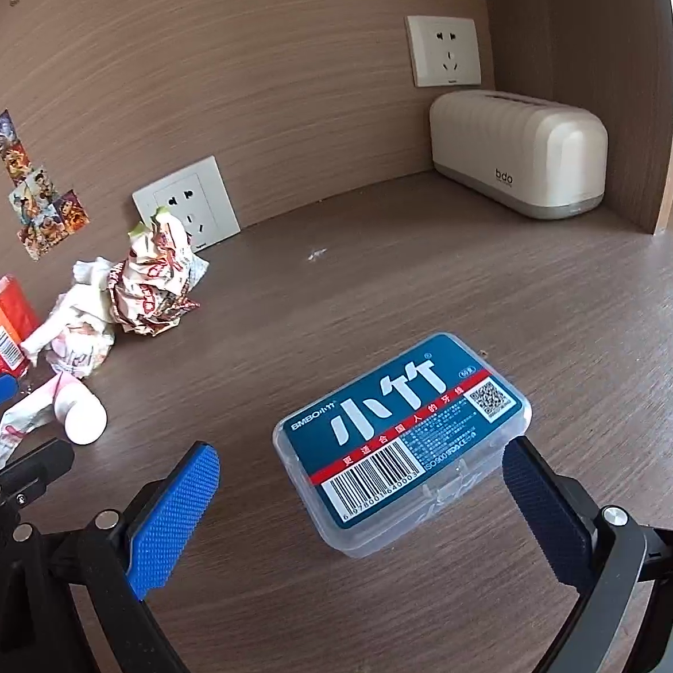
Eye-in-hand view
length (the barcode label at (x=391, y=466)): 2.9 cm
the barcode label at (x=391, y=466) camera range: 10.6 cm
